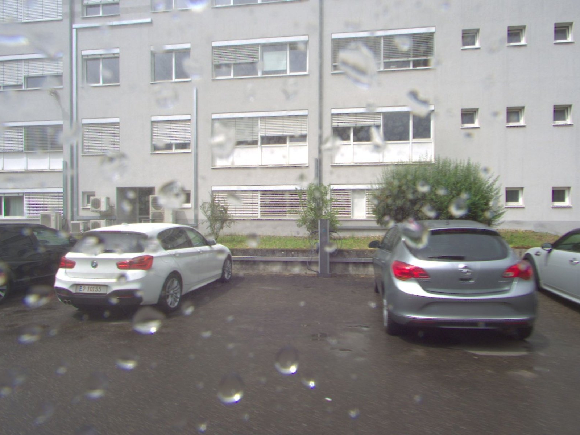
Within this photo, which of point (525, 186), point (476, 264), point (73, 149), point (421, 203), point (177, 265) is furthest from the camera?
point (73, 149)

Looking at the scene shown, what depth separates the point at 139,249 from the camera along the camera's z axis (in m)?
5.40

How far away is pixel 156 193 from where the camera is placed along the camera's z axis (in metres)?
16.2

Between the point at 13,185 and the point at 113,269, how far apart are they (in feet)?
53.0

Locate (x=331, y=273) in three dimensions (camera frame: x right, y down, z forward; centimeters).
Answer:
(112, 144, 949)

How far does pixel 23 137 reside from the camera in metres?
17.2

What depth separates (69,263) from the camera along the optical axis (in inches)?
214

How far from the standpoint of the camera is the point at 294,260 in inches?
383

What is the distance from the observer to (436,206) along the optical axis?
976 centimetres

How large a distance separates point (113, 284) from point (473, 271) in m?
4.82

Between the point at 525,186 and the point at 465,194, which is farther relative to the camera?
the point at 525,186

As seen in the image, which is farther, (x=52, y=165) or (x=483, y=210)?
(x=52, y=165)

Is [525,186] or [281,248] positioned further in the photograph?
[525,186]

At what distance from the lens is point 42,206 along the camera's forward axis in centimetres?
1706

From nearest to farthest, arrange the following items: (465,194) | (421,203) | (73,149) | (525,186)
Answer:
(465,194), (421,203), (525,186), (73,149)

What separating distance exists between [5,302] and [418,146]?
14.1 metres

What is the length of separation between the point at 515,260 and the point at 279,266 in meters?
6.42

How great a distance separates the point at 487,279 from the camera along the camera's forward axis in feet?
13.4

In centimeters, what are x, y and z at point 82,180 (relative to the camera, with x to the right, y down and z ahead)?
(-975, -167, 1669)

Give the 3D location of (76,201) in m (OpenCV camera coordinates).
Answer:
(-10.00, -0.73, 16.62)

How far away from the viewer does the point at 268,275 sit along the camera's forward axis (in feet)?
31.1

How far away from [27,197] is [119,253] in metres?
15.7

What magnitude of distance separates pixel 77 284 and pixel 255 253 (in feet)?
16.9
